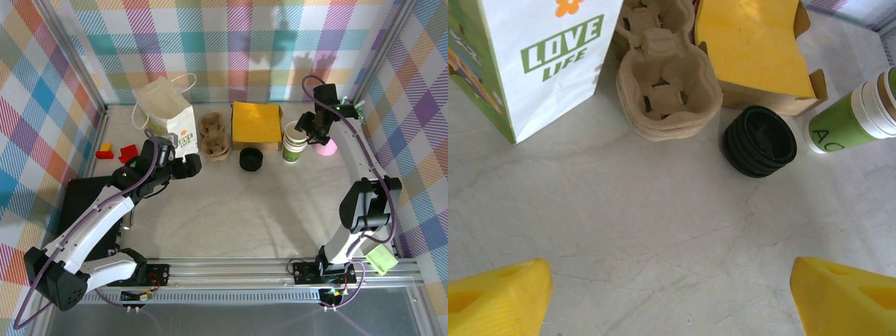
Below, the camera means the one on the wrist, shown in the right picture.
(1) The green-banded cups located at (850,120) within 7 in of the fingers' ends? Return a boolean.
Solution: False
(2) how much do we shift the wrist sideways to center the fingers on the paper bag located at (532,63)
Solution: Should be 98 mm to the left.
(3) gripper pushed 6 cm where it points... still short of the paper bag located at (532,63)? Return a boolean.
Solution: True
